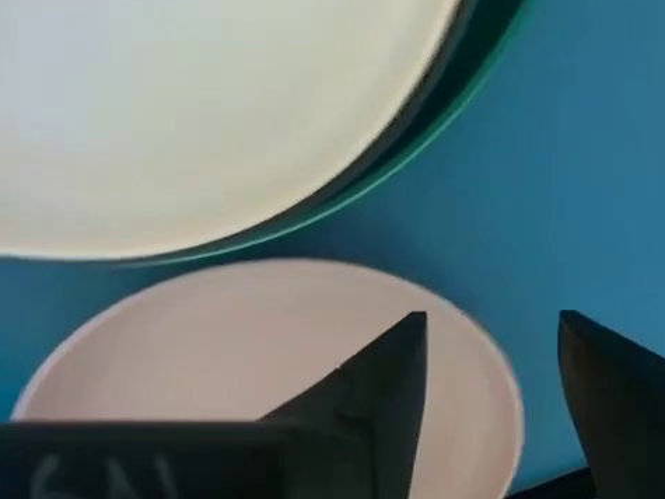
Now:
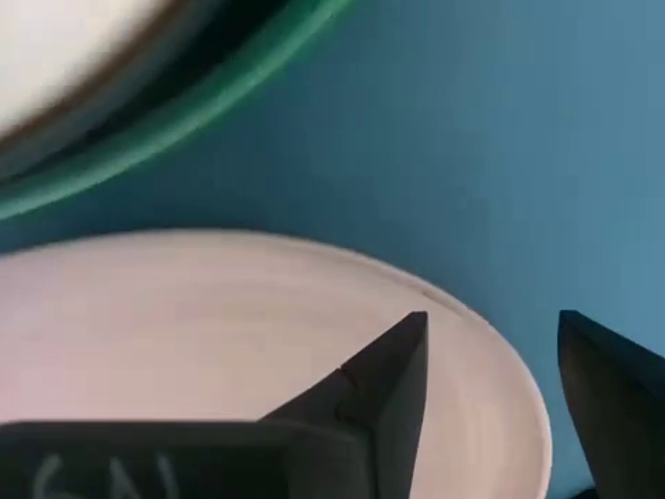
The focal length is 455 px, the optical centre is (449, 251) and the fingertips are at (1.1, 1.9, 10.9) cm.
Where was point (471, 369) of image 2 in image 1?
[462, 369]
